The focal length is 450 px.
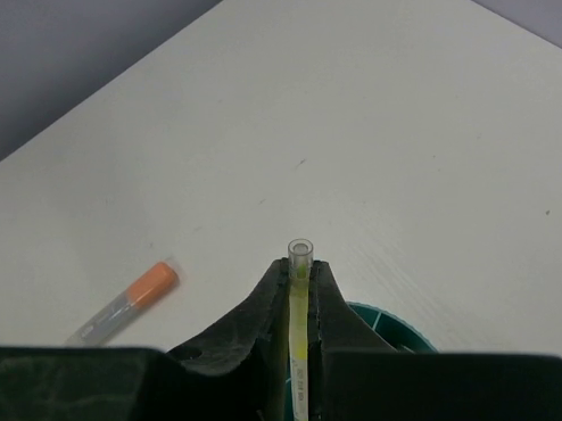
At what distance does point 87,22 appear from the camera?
593mm

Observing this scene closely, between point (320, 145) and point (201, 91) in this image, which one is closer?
point (320, 145)

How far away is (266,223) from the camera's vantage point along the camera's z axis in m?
0.427

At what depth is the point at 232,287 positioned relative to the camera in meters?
0.407

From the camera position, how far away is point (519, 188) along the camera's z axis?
363 millimetres

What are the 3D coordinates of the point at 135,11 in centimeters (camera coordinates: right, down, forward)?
(-19.4, -26.7, 61.7)

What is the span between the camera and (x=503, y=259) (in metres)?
0.340

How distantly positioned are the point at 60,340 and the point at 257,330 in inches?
16.42

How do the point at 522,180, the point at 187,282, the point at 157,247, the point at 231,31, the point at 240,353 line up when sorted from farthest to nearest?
1. the point at 231,31
2. the point at 157,247
3. the point at 187,282
4. the point at 522,180
5. the point at 240,353

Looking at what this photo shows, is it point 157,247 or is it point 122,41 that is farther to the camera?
point 122,41

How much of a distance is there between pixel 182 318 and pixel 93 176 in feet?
0.732

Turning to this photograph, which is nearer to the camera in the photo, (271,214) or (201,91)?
(271,214)

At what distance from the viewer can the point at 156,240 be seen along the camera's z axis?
0.460 meters

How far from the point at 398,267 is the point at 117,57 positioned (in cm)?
50.1

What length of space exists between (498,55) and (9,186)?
1.910 ft

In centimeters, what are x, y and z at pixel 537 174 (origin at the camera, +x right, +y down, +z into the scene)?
(21.9, -3.1, 36.3)

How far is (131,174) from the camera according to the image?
1.689ft

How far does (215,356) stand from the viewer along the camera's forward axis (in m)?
0.073

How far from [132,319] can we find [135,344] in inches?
1.00

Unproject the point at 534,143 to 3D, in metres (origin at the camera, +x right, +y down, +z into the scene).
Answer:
(0.224, -0.059, 0.377)

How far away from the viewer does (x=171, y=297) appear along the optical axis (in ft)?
1.385

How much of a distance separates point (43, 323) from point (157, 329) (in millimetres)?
130

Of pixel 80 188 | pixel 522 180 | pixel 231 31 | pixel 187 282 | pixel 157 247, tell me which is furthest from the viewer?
pixel 231 31
